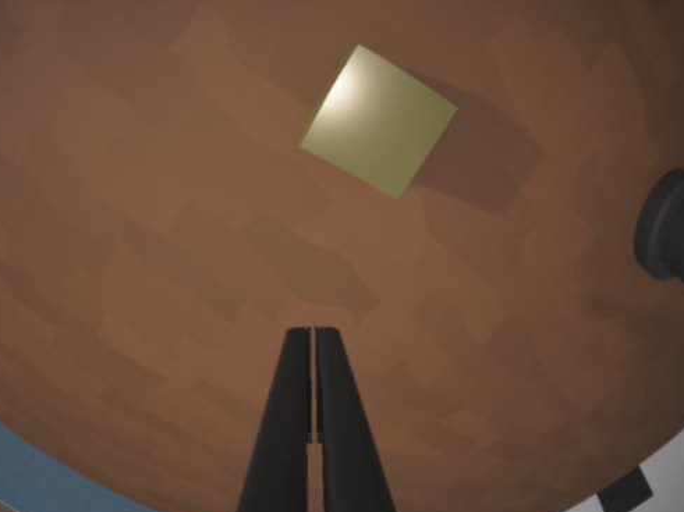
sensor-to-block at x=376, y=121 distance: 12.7 centimeters.
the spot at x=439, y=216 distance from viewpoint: 19.6 centimeters.
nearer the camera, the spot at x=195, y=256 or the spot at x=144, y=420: The spot at x=195, y=256.
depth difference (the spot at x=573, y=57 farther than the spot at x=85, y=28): 2.6 centimeters.
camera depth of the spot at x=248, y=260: 20.1 centimeters.
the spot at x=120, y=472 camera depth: 33.4 centimeters.
